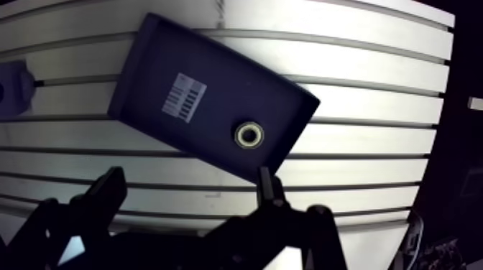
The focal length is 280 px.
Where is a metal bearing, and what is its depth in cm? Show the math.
Location: (249, 132)
Endpoints: (234, 135), (263, 135)
Span in pixels = 263 - 234 = 29 px
True span: about 3.3 cm
Distance = focal length * true span / span in pixels = 280 * 3.3 / 29 = 31.9 cm
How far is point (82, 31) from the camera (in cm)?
27.8
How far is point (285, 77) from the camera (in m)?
0.315
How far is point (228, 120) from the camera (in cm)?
32.4
